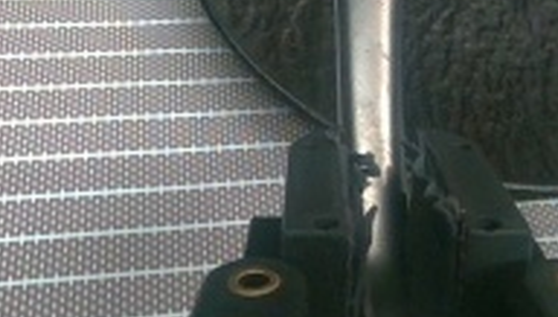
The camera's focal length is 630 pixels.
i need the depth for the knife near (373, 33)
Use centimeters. 10.2 centimeters
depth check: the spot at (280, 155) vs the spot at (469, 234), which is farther the spot at (280, 155)
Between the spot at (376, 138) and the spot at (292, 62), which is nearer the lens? the spot at (376, 138)
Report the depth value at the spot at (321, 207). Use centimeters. 8.1 centimeters
